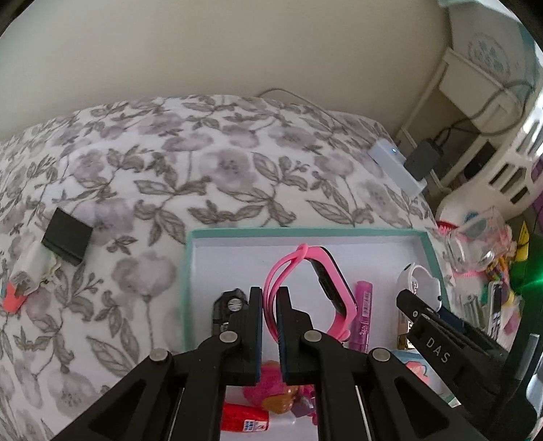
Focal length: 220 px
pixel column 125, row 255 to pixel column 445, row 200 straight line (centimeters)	49
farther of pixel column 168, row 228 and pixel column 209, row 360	pixel column 168, row 228
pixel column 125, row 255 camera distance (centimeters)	19
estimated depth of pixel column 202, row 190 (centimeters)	25
